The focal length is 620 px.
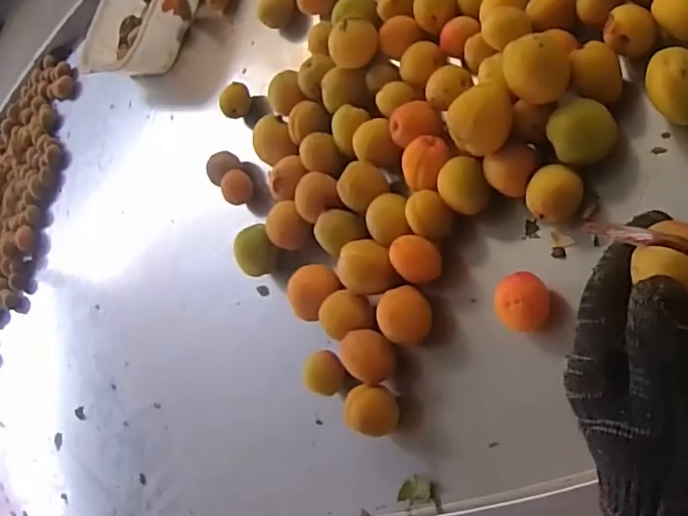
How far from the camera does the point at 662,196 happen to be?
0.39m

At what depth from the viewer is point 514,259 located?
461 millimetres

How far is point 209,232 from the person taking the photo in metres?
0.70

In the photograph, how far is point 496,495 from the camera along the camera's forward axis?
16.39 inches

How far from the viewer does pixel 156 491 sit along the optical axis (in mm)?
688

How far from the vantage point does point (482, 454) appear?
1.418ft

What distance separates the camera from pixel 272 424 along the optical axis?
1.889ft

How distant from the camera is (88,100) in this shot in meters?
1.06
